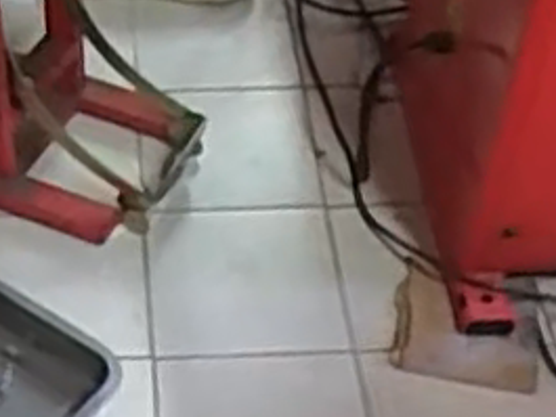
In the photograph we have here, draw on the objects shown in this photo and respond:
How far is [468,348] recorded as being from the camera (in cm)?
123.5

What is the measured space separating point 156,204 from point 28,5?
14.18 inches

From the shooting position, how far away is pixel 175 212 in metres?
1.309

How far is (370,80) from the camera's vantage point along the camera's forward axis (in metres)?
1.436

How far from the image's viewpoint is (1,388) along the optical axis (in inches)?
45.04

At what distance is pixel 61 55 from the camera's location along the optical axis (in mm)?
1310

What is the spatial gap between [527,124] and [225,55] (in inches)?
17.05

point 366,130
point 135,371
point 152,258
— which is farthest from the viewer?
point 366,130

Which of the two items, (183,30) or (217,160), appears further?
(183,30)

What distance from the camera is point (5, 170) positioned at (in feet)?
4.191

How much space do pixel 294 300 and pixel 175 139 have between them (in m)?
0.224

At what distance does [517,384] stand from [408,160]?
0.298m

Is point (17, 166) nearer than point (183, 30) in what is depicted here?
Yes

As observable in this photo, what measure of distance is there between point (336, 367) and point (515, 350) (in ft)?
0.563

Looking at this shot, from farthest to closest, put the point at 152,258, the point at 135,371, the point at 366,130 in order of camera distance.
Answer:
the point at 366,130
the point at 152,258
the point at 135,371

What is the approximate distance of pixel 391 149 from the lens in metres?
1.405

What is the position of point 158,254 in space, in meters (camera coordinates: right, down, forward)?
(-0.122, 0.047, 1.280)

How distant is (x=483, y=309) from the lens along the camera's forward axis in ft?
4.105

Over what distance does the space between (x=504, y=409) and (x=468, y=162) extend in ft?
0.829

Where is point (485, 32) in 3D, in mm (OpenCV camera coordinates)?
(206, -176, 1289)

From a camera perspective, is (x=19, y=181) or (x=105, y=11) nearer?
(x=19, y=181)

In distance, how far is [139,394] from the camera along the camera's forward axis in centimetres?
114.4

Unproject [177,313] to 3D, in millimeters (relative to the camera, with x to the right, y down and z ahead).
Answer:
(-97, 101, 1218)
